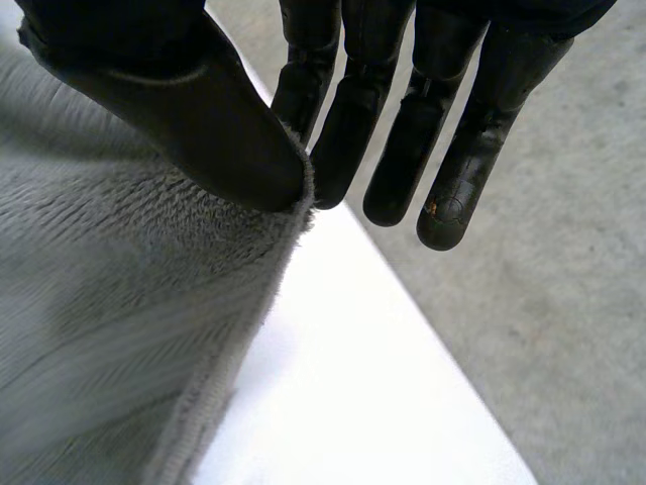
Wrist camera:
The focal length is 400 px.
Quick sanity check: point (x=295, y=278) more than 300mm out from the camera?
Yes
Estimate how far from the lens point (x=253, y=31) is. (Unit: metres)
0.77m
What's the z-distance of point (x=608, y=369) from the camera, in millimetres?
553mm
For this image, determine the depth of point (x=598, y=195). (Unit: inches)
21in
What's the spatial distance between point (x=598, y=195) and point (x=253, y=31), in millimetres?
651mm
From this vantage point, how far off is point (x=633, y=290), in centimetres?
52cm
